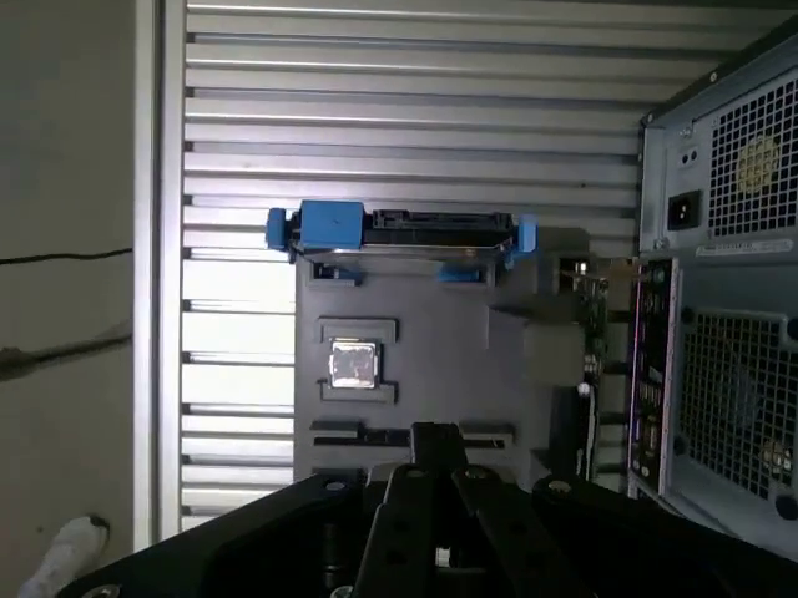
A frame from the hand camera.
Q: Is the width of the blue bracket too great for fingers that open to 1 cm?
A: yes
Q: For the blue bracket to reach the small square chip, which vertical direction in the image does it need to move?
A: down
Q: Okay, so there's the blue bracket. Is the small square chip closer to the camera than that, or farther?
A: farther
